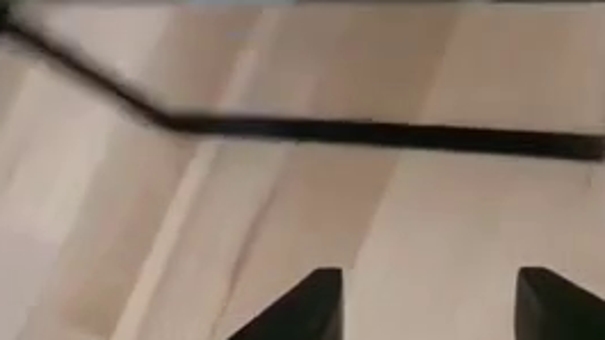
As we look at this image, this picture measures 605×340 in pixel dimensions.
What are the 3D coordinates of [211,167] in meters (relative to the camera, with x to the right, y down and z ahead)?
(-0.042, -0.001, 0.349)

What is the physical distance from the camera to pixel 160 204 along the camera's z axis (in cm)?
35.2

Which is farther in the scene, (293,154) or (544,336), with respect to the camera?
(293,154)

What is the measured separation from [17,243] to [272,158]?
138 millimetres

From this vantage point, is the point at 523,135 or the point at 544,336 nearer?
the point at 544,336

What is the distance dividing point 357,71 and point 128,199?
125 millimetres

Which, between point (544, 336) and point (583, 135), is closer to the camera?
point (544, 336)

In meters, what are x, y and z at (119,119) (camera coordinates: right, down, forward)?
(-0.090, -0.025, 0.372)

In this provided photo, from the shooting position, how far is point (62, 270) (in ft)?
1.179

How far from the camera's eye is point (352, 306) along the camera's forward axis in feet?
1.014

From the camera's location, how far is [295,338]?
8.1 centimetres

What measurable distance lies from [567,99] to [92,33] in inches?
9.49

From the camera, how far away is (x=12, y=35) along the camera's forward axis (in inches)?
10.63

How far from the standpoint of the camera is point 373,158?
1.063ft

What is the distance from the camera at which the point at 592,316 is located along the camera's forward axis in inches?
3.34

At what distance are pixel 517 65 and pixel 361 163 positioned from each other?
0.079 metres

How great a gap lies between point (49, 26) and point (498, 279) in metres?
0.270

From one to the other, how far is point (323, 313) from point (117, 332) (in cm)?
27.3

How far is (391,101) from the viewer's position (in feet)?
1.077

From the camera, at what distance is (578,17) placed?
31.0 centimetres

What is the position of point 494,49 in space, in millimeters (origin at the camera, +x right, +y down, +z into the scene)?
(84, -53, 319)
